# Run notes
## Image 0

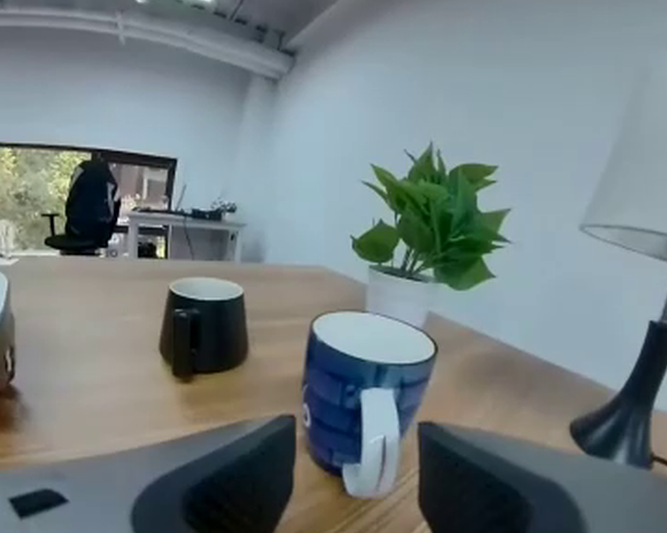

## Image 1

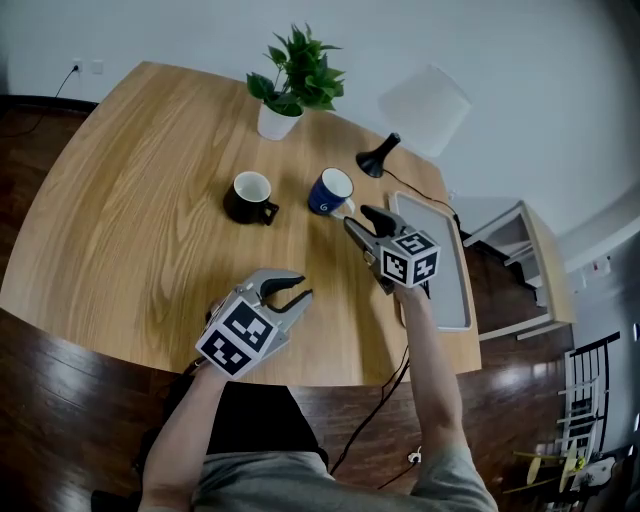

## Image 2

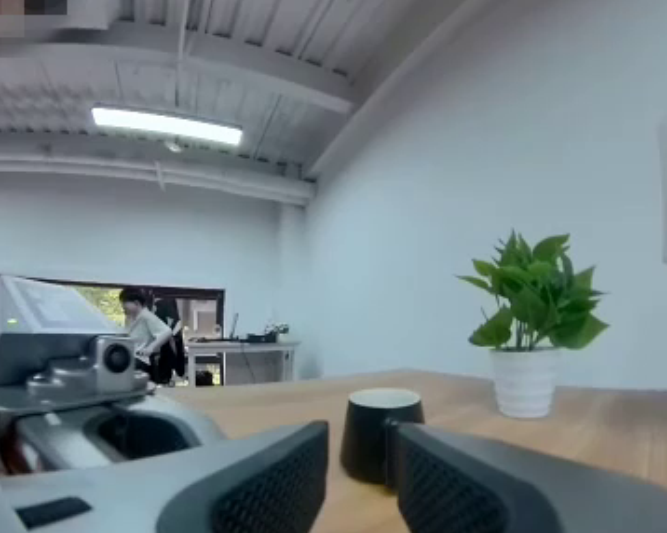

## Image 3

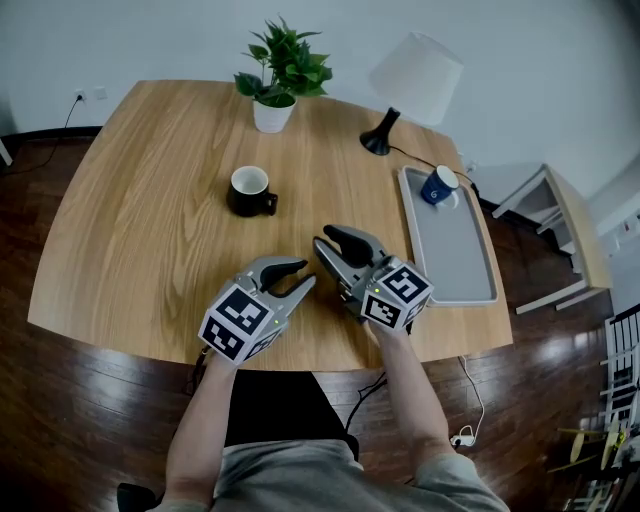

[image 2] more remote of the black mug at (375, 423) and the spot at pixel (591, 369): The spot at pixel (591, 369).
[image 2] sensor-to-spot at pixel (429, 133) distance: 1532 mm.
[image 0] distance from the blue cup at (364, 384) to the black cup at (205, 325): 164 mm.
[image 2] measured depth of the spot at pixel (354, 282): 2162 mm.
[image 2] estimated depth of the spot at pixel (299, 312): 3130 mm.
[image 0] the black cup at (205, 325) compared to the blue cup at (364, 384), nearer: The blue cup.
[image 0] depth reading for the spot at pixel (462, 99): 1023 mm.
